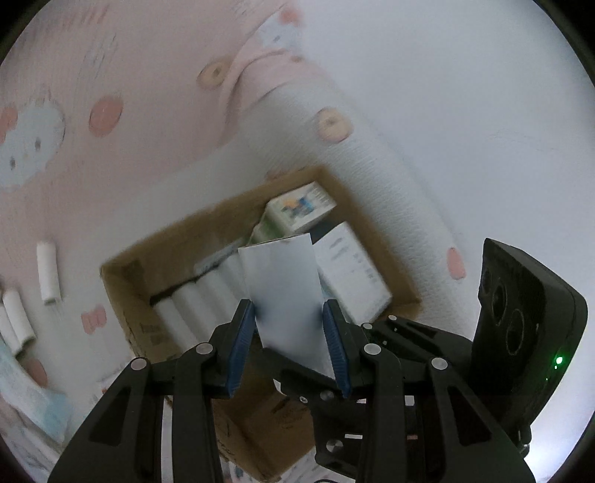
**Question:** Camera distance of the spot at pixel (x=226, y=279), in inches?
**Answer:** About 13.4 in.

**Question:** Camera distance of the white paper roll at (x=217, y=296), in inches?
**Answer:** About 12.9 in.

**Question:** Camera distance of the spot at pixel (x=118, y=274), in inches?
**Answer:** About 6.2 in.

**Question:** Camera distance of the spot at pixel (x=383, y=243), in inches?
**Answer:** About 10.5 in.

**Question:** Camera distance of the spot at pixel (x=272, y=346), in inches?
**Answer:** About 4.9 in.

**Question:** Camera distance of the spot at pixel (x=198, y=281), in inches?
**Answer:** About 12.9 in.

